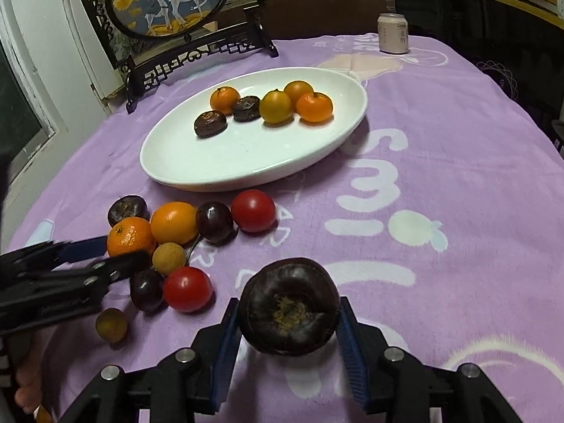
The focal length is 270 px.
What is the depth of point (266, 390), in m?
0.12
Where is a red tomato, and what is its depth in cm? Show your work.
Pixel: (252, 210)
Endpoints: (230, 211), (275, 211)
Apparent size = 275 - 230 = 45 px
Actual size ≈ 3.1 cm
Distance = focal length * actual size / apparent size = 270 * 3.1 / 45 = 18.6 cm
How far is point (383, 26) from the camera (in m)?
0.38
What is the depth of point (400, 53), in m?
0.41
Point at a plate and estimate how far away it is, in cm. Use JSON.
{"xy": [250, 153], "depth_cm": 24.7}
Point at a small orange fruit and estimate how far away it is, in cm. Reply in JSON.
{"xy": [314, 107], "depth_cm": 24.3}
